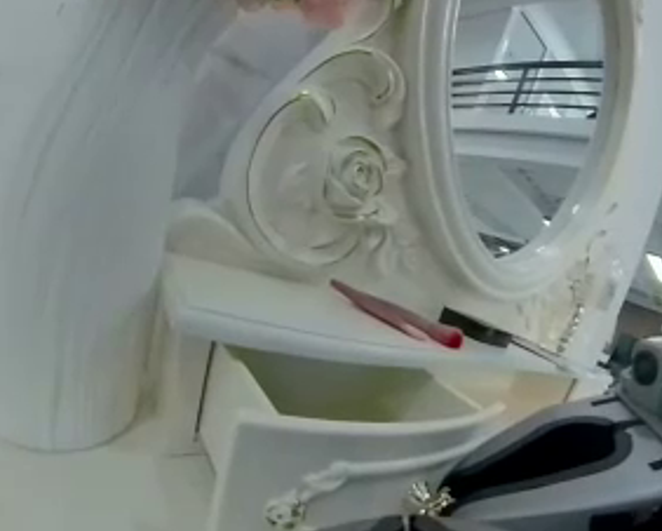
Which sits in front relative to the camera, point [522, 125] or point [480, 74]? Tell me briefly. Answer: The nearer one is point [522, 125].
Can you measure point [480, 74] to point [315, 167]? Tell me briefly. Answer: Roughly 456.8 centimetres.
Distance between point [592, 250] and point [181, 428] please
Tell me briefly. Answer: Around 70.2 centimetres.
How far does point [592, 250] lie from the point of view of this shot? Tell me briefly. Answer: About 56.5 centimetres.
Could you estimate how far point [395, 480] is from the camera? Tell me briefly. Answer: 13.1 centimetres, roughly.
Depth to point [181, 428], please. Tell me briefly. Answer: The depth is 16.5 centimetres.
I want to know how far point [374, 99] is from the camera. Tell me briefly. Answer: Estimated at 29.8 centimetres.
